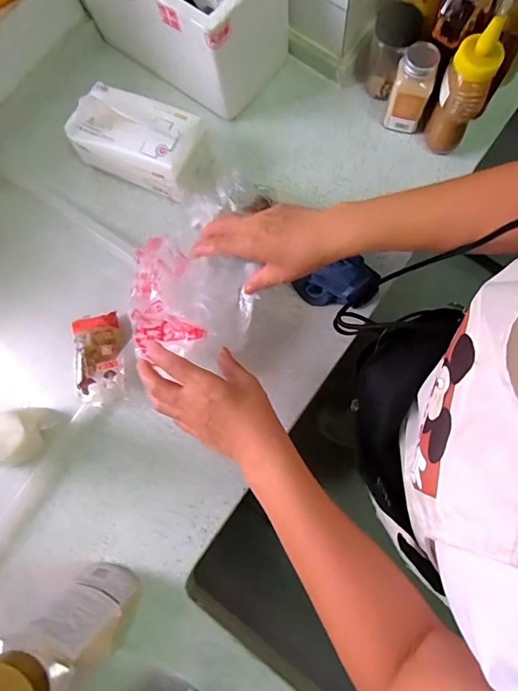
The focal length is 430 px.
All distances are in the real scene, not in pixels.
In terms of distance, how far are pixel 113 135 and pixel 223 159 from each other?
5.71 inches

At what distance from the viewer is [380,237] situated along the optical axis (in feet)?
1.212

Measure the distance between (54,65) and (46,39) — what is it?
3.2cm

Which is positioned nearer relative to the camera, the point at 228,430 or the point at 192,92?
the point at 228,430

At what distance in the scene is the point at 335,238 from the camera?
0.377 m

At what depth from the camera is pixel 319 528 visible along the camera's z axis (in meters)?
0.347

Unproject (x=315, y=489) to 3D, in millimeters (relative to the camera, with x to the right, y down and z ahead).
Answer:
(48, 118, 370)

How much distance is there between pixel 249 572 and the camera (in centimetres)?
64.2

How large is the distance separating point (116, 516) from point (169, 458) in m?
0.090

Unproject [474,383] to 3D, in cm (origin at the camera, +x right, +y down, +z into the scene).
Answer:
(13.3, 2.3, 26.0)

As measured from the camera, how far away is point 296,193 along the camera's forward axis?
1.971ft

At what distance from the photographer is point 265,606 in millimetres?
604

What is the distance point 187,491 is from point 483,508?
40.1 cm

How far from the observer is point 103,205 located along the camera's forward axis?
620 mm

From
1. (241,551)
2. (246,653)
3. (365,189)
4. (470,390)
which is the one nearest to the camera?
(470,390)

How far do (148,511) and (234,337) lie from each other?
0.773ft

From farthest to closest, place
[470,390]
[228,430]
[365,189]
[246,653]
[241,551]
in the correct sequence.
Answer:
[241,551] > [365,189] > [246,653] > [228,430] > [470,390]

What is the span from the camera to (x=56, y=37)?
2.014ft

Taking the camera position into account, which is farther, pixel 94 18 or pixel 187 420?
pixel 94 18

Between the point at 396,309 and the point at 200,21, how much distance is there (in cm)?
53.1

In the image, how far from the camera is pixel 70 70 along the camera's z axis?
0.644 metres

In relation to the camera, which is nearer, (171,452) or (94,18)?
(171,452)

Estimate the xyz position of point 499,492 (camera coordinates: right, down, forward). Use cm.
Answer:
(11.9, 7.2, 21.1)
